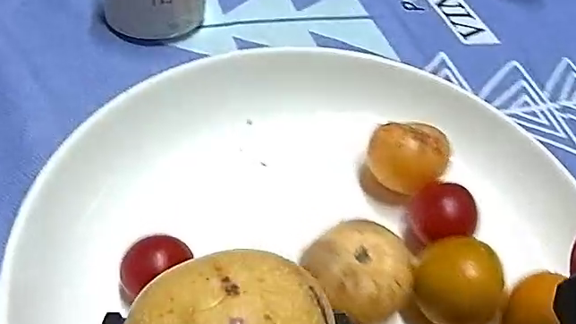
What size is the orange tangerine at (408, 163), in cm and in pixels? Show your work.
Physical span ≈ 3.1 cm
Edge pixels: (408, 123), (408, 194)
Apparent span = 194 − 123 = 71 px
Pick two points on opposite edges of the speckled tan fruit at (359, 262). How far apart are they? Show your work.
Physical span ≈ 3.9 cm
Edge pixels: (332, 226), (396, 312)
Apparent span = √((396 − 332)² + (312 − 226)²) = 107 px
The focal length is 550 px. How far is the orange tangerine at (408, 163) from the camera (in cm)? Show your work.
Depth = focal length × physical span / apparent span = 550 × 3.1 / 71 = 24.0 cm
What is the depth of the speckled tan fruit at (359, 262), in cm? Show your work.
Depth = focal length × physical span / apparent span = 550 × 3.9 / 107 = 20.0 cm
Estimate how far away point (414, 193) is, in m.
0.23
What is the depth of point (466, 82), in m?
0.33
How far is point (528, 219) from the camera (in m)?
0.24
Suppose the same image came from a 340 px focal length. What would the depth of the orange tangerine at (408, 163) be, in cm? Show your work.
Depth = focal length × physical span / apparent span = 340 × 3.1 / 71 = 14.8 cm
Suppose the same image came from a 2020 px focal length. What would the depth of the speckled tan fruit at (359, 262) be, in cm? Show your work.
Depth = focal length × physical span / apparent span = 2020 × 3.9 / 107 = 73.6 cm
